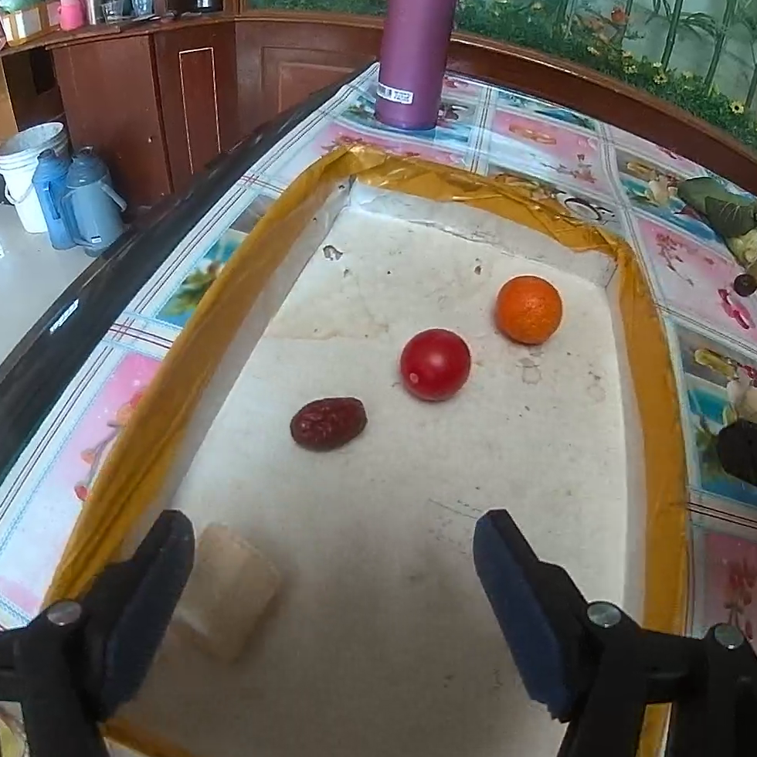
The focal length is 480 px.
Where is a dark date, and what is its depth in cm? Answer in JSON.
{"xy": [328, 422], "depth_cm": 17.9}
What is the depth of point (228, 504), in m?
0.17
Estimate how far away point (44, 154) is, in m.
1.24
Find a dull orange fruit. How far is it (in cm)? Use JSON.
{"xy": [530, 303], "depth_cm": 21.2}
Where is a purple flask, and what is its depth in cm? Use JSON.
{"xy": [405, 98], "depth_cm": 37.6}
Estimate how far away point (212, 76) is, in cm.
114.3
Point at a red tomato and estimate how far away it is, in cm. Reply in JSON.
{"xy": [436, 363], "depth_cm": 18.8}
